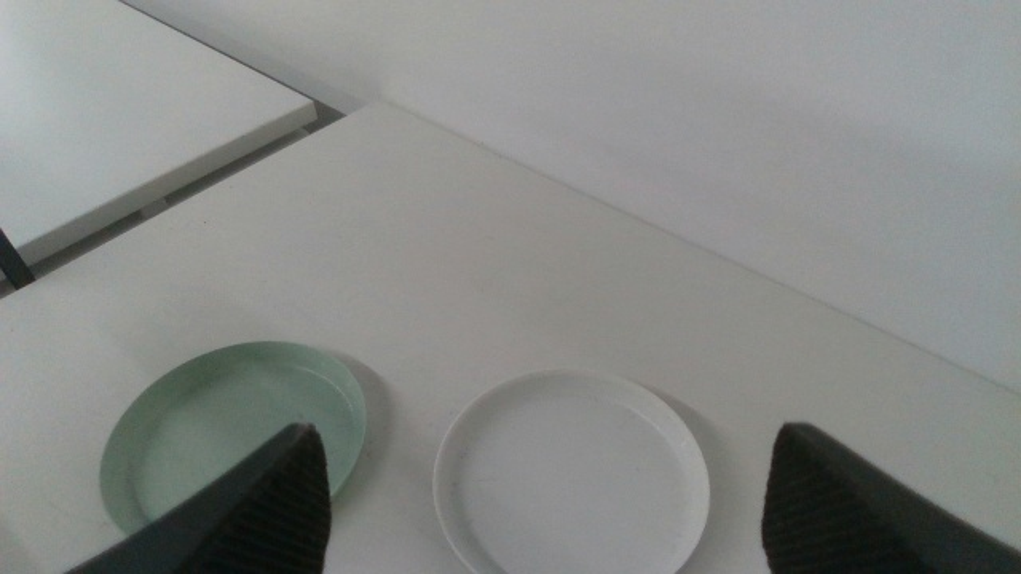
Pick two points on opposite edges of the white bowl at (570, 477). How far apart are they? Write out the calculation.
Actual span ≈ 19.3 cm
Opposite edges: (434, 472), (707, 472)
Apparent span = 707 - 434 = 273 px
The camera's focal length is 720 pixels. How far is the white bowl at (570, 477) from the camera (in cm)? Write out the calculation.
Distance = focal length × actual span / apparent span = 720 × 19.3 / 273 = 50.9 cm
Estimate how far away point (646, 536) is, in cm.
49.0
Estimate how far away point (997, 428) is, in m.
0.547
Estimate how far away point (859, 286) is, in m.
0.597
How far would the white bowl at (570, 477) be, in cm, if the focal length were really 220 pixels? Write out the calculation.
Distance = focal length × actual span / apparent span = 220 × 19.3 / 273 = 15.6 cm
